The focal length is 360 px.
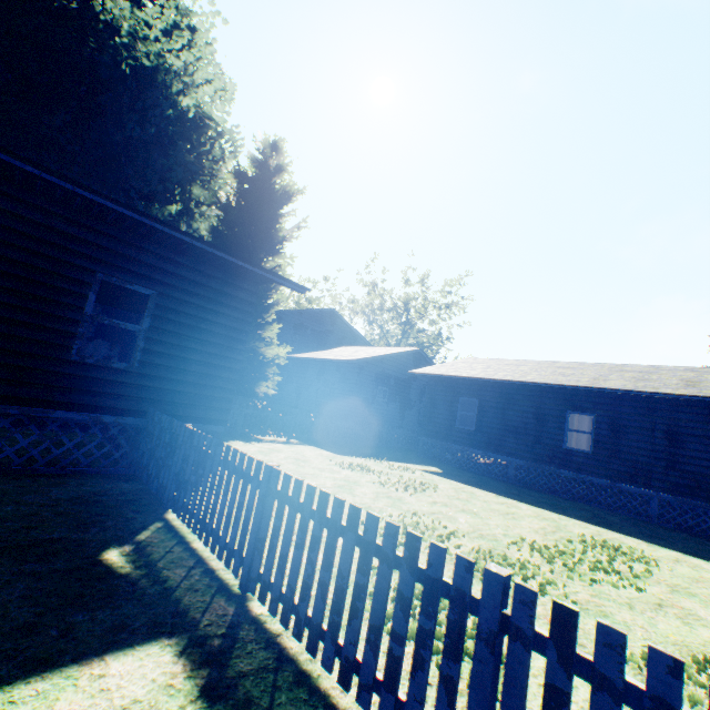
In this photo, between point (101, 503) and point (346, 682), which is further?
point (101, 503)

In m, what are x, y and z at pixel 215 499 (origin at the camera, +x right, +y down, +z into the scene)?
(-1.74, 1.81, 4.45)

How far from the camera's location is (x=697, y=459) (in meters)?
12.1

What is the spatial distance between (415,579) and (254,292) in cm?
738

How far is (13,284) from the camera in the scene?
18.4ft

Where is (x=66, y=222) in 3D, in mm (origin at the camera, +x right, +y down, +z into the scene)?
(-4913, -2254, 6035)

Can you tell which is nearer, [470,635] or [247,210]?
[470,635]

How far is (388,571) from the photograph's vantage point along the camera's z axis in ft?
8.37

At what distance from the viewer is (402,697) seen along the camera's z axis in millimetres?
2316

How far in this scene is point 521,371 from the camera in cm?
1794

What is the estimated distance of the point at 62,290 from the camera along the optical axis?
237 inches

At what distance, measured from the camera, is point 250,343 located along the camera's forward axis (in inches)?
706

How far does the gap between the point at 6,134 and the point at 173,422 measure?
1641cm

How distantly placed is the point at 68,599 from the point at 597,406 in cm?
1681

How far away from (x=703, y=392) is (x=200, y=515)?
1552 cm

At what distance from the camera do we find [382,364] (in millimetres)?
22469

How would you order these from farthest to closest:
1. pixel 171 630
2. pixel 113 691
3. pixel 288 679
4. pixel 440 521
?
pixel 440 521
pixel 171 630
pixel 288 679
pixel 113 691

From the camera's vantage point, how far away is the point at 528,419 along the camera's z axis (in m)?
16.2

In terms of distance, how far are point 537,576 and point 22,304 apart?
9277 mm

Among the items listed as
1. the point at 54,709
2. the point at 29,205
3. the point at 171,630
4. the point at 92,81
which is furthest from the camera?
the point at 92,81

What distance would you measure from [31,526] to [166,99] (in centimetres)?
2073

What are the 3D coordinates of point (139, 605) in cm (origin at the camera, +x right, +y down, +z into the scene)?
(-193, 223, 317)

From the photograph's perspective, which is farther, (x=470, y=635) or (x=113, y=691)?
(x=470, y=635)
